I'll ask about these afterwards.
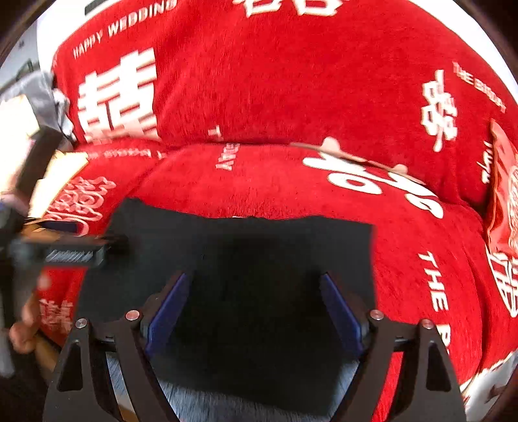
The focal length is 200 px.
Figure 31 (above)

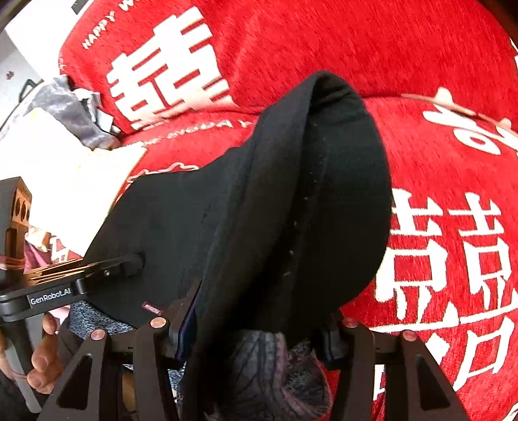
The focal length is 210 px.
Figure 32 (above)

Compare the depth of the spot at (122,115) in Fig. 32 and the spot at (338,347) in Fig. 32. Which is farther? spot at (122,115) in Fig. 32
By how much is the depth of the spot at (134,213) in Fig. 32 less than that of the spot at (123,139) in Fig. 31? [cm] 28.6
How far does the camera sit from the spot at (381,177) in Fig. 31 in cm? 39.0
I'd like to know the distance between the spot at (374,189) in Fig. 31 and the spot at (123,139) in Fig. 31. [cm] 69.6
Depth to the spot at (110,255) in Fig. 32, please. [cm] 17.4
